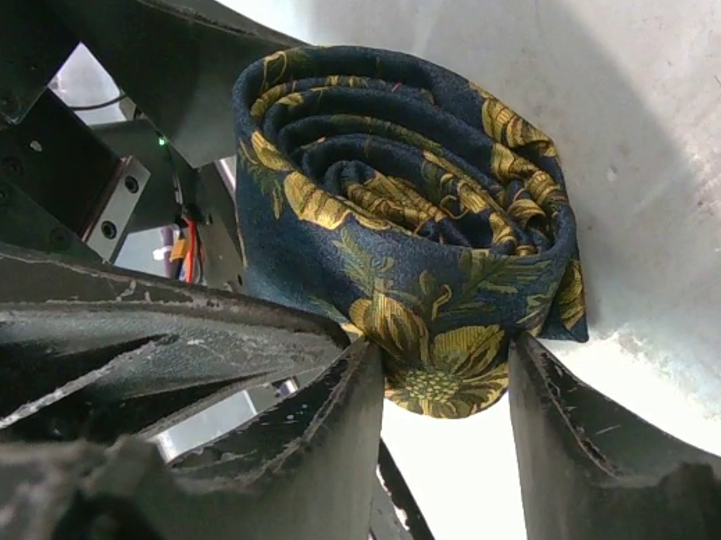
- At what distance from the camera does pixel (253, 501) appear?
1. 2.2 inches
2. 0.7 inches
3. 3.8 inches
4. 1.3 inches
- 1. 2.2 inches
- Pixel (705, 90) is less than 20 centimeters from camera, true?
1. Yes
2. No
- 1. Yes
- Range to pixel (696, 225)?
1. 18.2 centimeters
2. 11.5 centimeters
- 2. 11.5 centimeters
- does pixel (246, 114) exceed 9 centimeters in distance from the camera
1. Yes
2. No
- 1. Yes
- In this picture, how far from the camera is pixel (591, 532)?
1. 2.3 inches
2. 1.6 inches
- 1. 2.3 inches
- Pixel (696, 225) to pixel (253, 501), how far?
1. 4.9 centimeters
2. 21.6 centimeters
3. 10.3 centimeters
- 3. 10.3 centimeters
